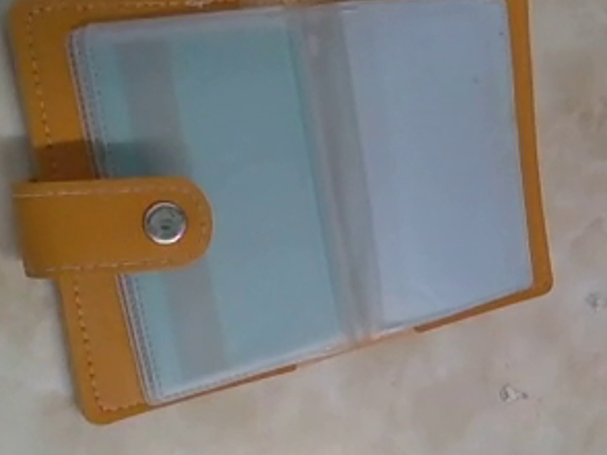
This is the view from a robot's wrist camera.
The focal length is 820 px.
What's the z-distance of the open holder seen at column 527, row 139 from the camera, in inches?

10.3 in

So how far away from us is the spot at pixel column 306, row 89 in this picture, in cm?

22.2 cm

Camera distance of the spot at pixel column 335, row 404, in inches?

9.4 in

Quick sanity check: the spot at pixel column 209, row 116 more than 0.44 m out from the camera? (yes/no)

no

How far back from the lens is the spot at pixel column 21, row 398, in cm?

19.9 cm

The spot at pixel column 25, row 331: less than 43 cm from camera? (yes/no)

yes

